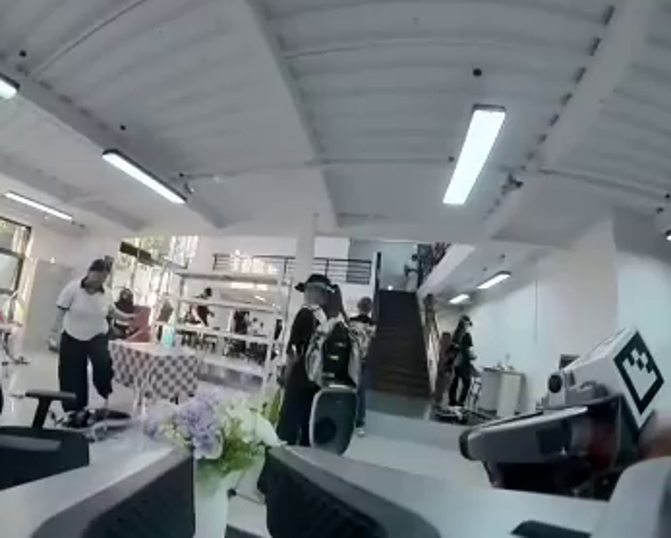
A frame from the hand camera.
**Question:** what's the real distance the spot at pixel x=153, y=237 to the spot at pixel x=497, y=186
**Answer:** 490 centimetres

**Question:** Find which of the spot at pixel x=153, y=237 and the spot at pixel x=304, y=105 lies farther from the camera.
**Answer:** the spot at pixel x=153, y=237

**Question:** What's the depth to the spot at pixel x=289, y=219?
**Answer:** 439 centimetres

